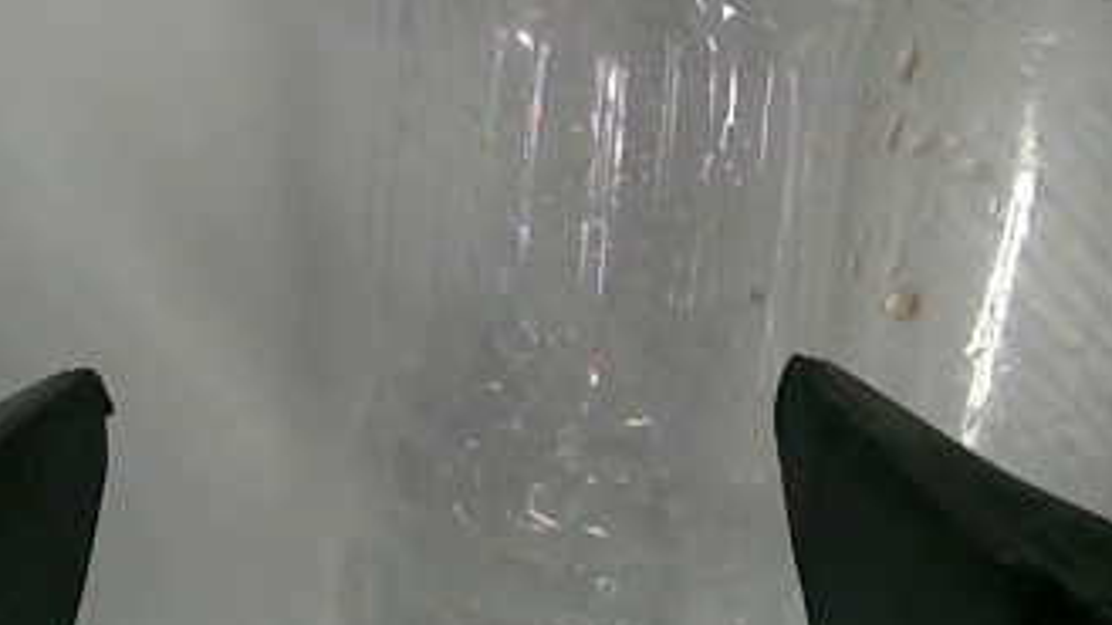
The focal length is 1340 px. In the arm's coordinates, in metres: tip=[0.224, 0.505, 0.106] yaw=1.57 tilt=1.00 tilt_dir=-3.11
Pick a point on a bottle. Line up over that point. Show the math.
Bottle: pixel (620, 18)
Spot straight below the gripper: (480, 393)
Error right in the image ≈ 0.025 m
Error up in the image ≈ 0.062 m
Image right, in the arm's axes = (cos(yaw), sin(yaw)) = (cos(1.57), sin(1.57)) = (0.001, 1.000)
Image up, in the arm's axes = (-sin(yaw), cos(yaw)) = (-1.000, 0.001)
Move = error right * image right + error up * image up = 0.025 * (0.001, 1.000) + 0.062 * (-1.000, 0.001) = (-0.062, 0.025) m
New position = tip + move = (0.224, 0.505) + (-0.062, 0.025) = (0.162, 0.530) m
Length of the move = sqrt((-0.062)^2 + 0.025^2) = 0.067 m
Already lined up (within 0.02 m)? 0.067 >= 0.02, so no
